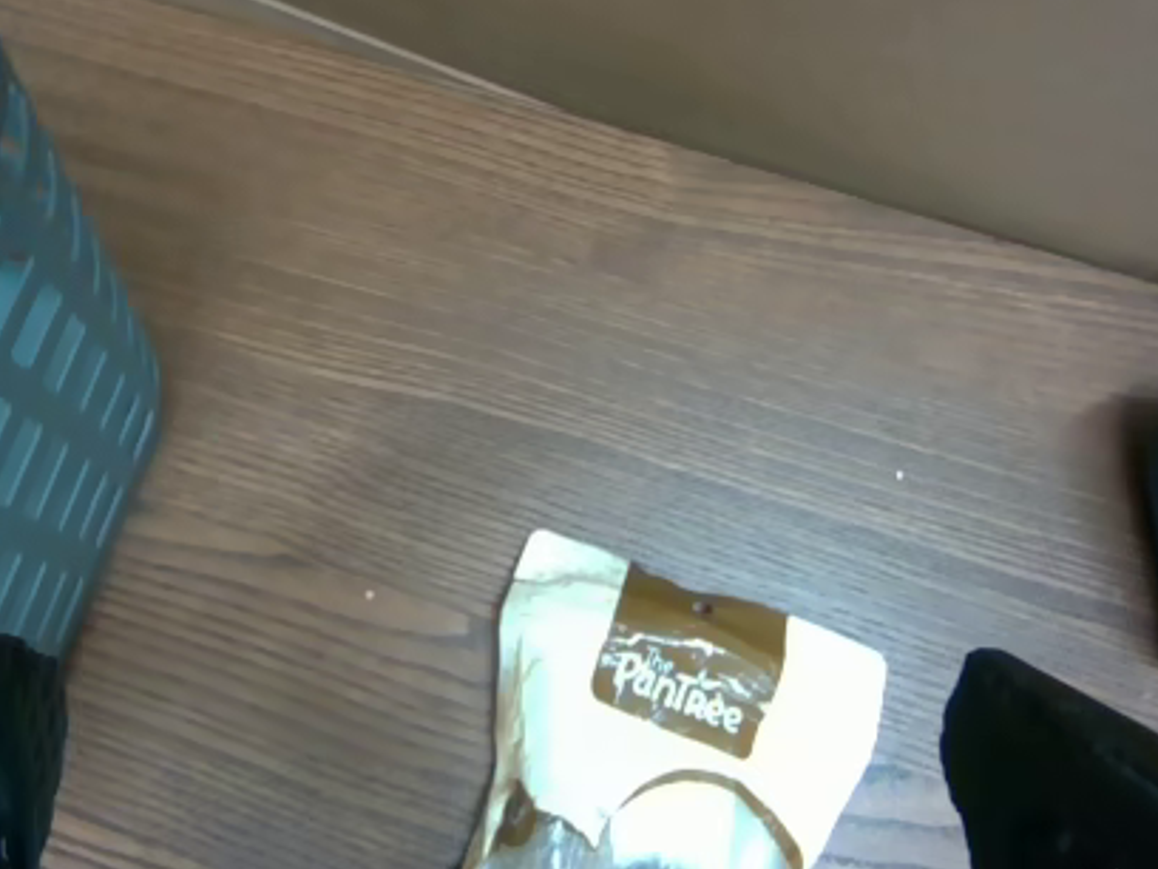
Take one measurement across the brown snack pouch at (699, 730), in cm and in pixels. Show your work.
Actual size: about 15.0 cm
Edge pixels: (493, 700), (870, 756)
Size in pixels = sqrt((870 - 493)^2 + (756 - 700)^2) = 381 px
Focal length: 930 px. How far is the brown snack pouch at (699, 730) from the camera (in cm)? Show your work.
Distance from the camera = focal length * actual size / size in pixels = 930 * 15.0 / 381 = 36.6 cm
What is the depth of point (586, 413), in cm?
42.1
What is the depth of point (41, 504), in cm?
29.5
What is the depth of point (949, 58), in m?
0.381
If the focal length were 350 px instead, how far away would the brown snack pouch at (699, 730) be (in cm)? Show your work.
Distance from the camera = focal length * actual size / size in pixels = 350 * 15.0 / 381 = 13.8 cm
